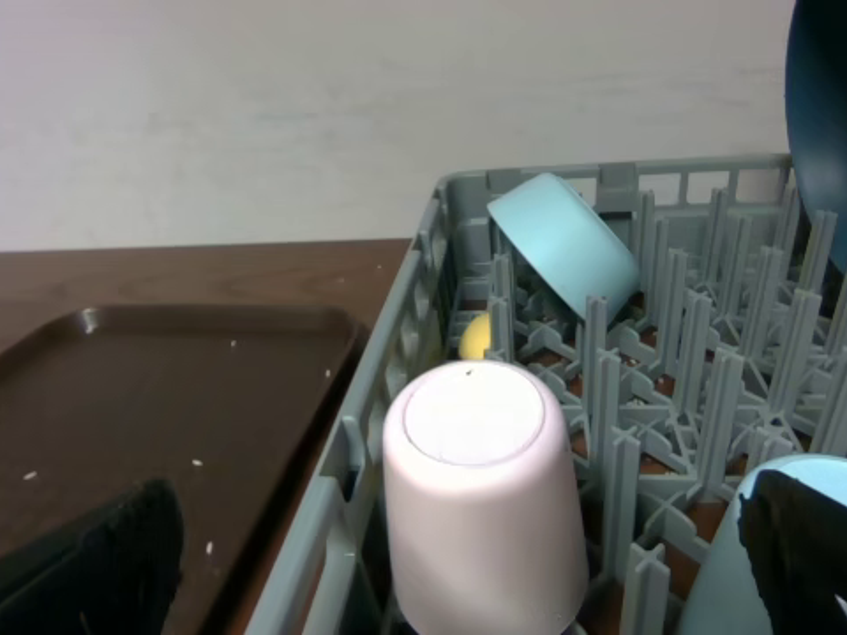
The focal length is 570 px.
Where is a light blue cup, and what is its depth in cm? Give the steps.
Position in the image: (576, 254)
Endpoints: (516, 187), (622, 305)
Apparent size = sqrt((622 - 516)^2 + (305 - 187)^2) = 159 px
Physical size: about 10.3 cm
Depth = focal length * physical size / apparent size = 570 * 10.3 / 159 = 36.9 cm
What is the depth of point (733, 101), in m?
0.52
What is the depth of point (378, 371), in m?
0.26
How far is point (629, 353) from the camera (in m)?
0.40
